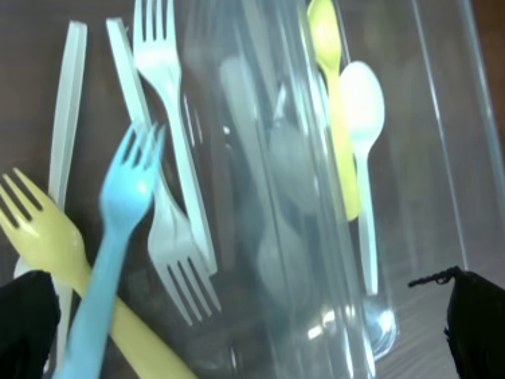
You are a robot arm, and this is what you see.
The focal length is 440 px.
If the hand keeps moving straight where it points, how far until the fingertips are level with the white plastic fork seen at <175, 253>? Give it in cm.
Around 12.4 centimetres
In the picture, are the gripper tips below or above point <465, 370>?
Above
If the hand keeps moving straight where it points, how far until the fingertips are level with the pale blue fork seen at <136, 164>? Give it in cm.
Around 14.0 centimetres
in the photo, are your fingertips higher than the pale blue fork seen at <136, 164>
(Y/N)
N
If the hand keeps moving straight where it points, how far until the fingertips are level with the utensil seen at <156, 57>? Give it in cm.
Around 17.8 centimetres
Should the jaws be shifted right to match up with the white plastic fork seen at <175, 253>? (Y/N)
N
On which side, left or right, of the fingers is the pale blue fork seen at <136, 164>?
Left
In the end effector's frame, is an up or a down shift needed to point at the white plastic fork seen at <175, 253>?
Down
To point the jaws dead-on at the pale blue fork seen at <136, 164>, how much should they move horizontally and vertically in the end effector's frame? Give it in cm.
6.5 centimetres to the left and 4.7 centimetres down
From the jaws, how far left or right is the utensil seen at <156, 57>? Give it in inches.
2.2 inches to the left
